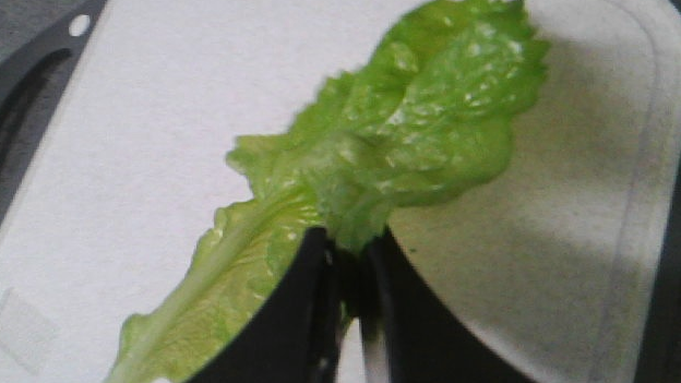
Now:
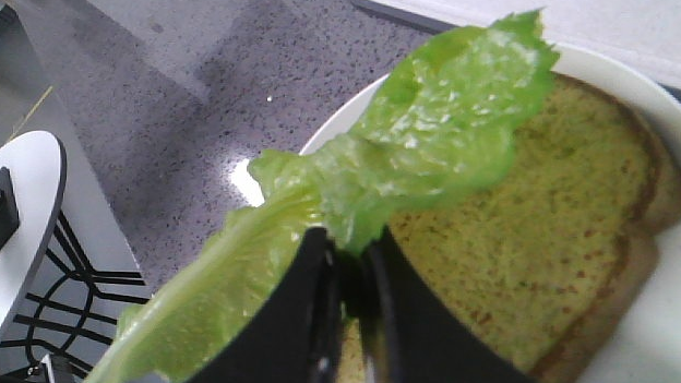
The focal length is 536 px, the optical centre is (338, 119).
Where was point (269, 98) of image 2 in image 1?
out of view
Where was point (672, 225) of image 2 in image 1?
out of view
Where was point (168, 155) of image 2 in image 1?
out of view
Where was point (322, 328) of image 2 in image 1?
on the gripper
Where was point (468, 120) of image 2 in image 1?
moved
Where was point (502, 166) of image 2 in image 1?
moved
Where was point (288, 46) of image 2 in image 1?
out of view
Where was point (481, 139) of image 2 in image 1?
moved
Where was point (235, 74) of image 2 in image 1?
out of view
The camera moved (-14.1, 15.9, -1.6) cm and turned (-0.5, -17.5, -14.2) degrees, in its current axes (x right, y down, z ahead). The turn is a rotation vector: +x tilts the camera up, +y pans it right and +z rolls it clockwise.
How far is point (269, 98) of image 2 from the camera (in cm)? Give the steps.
Same point in image 1: out of view, so can't triangulate
Depth by eye ≈ 34.2 cm
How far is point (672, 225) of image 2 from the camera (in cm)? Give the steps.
Same point in image 1: out of view, so can't triangulate
Depth by eye ≈ 15.5 cm
